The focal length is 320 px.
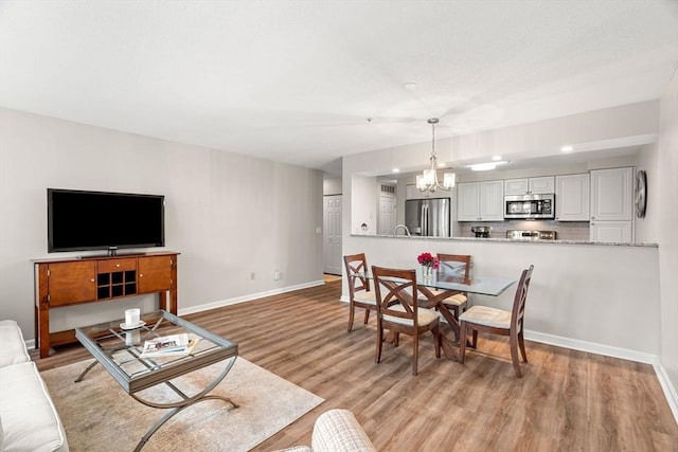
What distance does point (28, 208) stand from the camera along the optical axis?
3.35 metres

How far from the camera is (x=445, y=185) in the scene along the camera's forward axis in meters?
3.70

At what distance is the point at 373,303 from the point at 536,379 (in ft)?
5.29

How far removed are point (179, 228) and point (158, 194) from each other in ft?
1.81

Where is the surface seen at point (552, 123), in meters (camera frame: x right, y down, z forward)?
(2.35, -1.13, 3.47)

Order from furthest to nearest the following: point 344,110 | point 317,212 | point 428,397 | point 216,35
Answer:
point 317,212, point 344,110, point 428,397, point 216,35

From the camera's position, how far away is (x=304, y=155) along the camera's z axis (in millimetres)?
5344

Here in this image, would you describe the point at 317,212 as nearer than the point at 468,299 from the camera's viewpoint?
No

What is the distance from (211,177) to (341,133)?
88.4 inches

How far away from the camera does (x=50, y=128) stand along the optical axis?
3.48 metres

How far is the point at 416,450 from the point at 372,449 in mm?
1200

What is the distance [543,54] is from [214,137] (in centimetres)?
374

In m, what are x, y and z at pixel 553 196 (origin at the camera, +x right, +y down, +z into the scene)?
(3.92, -0.54, 5.76)

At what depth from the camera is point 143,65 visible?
7.63 ft

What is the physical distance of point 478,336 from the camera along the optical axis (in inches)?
147

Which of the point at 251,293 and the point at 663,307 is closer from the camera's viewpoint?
the point at 663,307

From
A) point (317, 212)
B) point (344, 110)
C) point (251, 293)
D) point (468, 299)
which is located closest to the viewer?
point (344, 110)

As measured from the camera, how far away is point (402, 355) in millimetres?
3207

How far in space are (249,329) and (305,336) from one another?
76 centimetres

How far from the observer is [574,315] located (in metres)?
3.41

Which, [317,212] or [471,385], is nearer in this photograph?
[471,385]

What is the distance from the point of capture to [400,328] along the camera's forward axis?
293cm

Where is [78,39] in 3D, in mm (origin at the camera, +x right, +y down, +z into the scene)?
(-1656, -1187, 2008)
